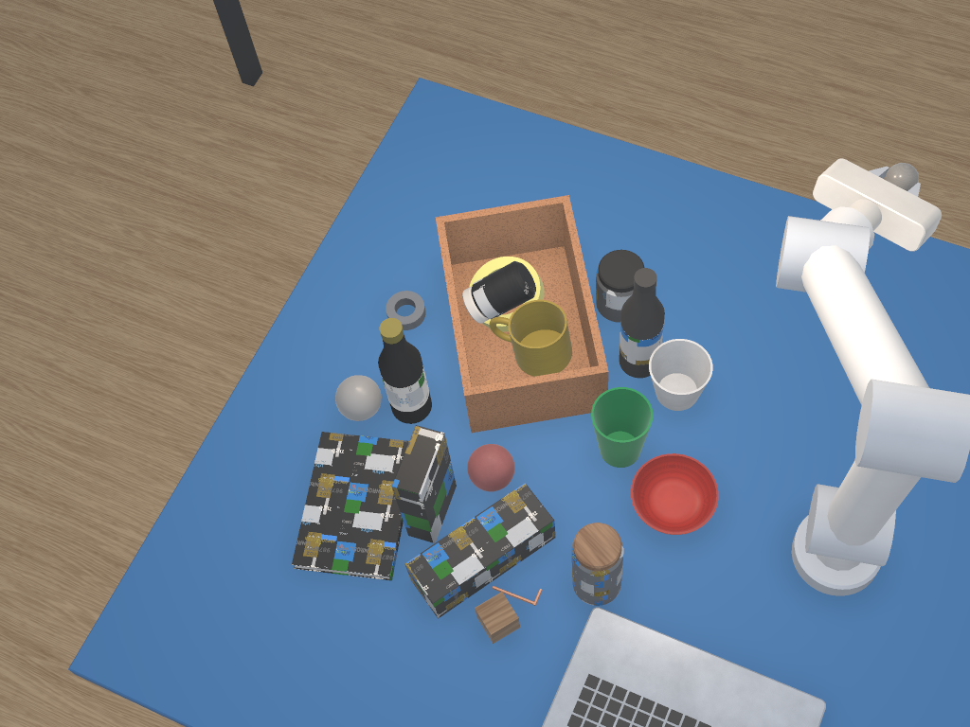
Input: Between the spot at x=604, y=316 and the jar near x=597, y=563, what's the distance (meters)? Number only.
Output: 0.46
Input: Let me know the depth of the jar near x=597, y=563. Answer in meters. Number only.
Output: 1.63
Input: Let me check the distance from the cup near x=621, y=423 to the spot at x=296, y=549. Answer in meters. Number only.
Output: 0.49
